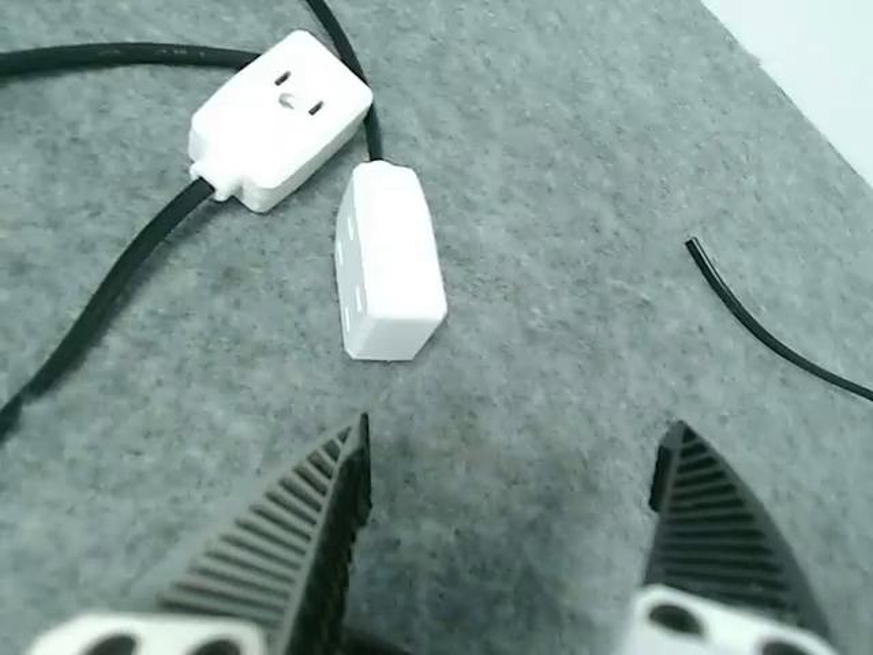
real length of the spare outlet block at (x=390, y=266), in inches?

That's around 2.2 inches.

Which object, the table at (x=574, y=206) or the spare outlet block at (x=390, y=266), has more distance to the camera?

the table

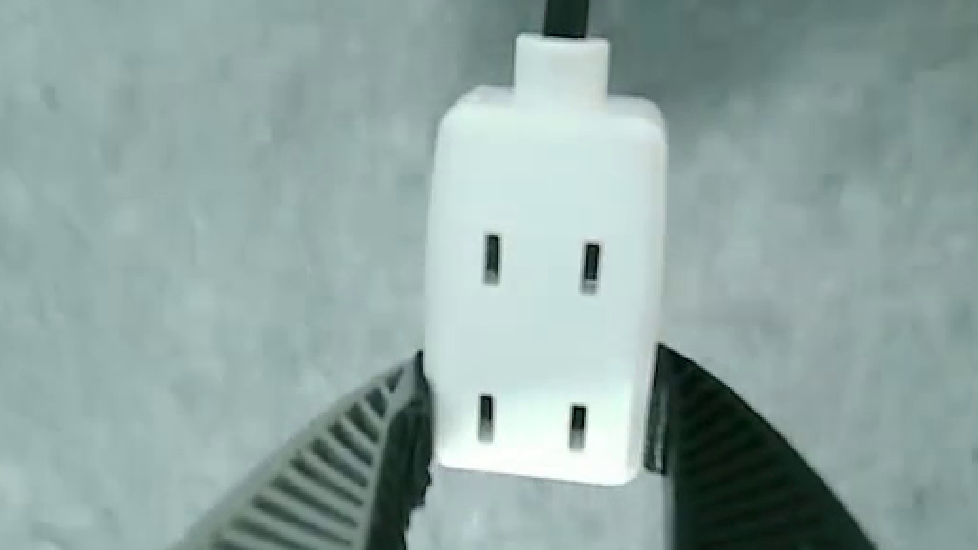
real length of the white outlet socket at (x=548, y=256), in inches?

That's around 2.3 inches.

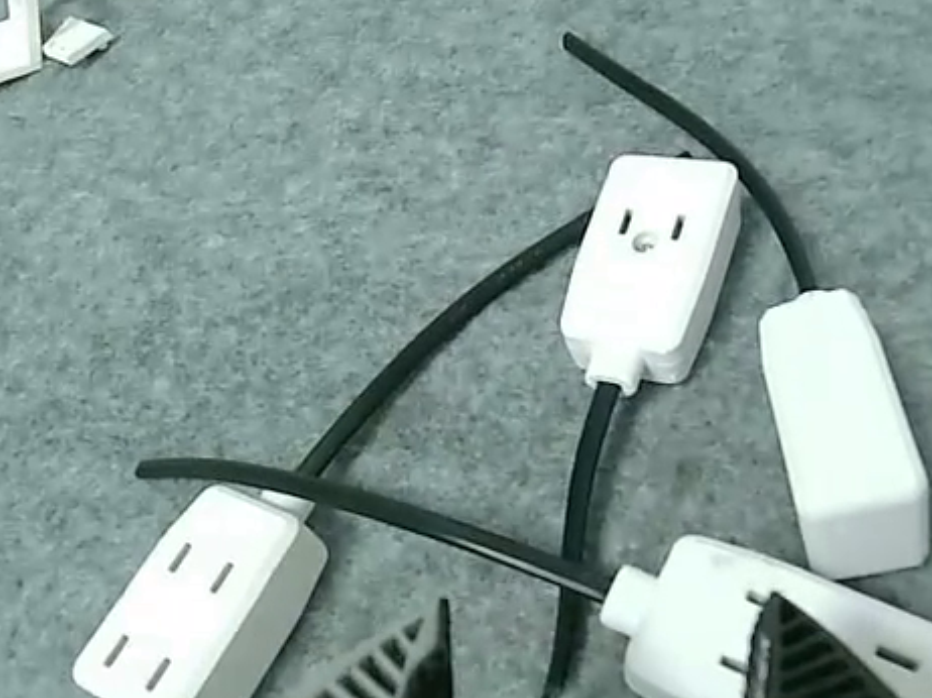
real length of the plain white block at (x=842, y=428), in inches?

That's around 2.1 inches.

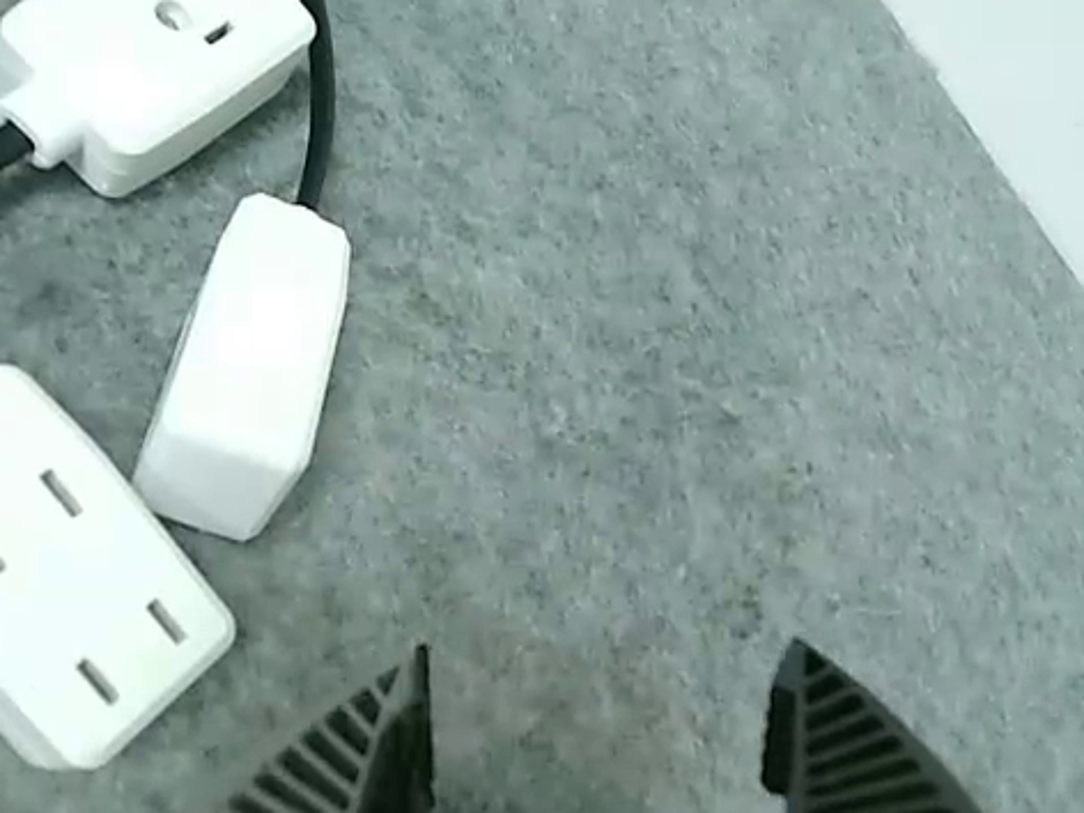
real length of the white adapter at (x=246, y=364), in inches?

That's around 2.2 inches.

